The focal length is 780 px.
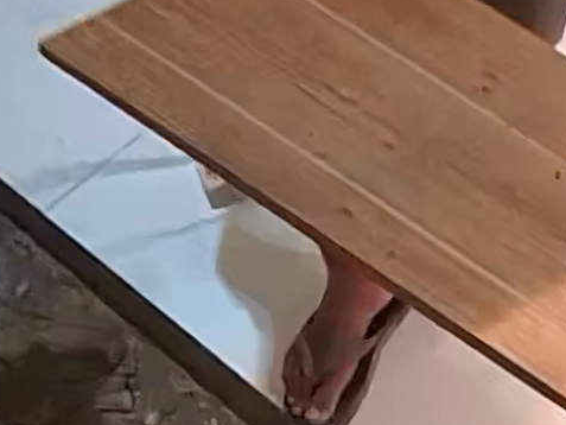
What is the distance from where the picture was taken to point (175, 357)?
3.989 feet

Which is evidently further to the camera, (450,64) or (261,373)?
(261,373)

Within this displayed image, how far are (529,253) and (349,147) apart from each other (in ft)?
0.320

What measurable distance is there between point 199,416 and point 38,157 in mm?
878

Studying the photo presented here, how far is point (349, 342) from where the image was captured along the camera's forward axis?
0.898 metres

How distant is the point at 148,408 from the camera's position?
117.3 centimetres

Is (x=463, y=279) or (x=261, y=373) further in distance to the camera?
(x=261, y=373)

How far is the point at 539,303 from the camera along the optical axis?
1.075ft

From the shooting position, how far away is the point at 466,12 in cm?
46.4

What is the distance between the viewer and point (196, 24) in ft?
1.331

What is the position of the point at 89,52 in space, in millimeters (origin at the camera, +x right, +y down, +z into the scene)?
(-82, -68, 368)

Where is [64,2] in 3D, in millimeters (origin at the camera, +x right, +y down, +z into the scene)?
(-458, -446, 1839)

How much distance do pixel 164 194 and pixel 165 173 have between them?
35 millimetres

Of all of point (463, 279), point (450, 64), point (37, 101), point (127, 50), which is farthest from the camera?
point (37, 101)

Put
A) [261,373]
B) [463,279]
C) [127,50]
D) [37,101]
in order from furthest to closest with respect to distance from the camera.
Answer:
[37,101]
[261,373]
[127,50]
[463,279]

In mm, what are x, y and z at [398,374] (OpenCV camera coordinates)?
(174, 245, 1145)

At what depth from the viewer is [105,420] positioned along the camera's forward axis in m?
1.172

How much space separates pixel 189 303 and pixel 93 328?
1.001 feet

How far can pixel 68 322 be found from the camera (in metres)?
1.293

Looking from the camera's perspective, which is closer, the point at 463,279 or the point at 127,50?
the point at 463,279

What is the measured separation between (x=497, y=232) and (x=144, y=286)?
77.2 centimetres

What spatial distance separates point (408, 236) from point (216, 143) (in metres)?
0.093

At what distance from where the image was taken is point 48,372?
1246mm
